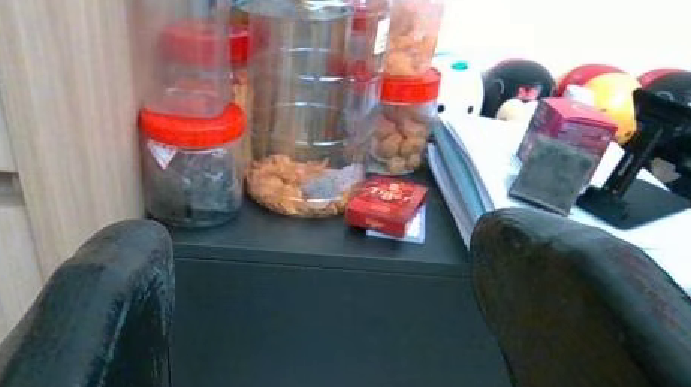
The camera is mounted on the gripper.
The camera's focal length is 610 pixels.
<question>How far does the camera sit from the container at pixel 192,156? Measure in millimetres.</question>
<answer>558</answer>
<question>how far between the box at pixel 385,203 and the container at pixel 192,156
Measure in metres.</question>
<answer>0.198</answer>
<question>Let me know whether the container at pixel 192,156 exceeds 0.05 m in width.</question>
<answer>yes</answer>
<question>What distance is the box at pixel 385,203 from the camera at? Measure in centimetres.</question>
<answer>61.1</answer>
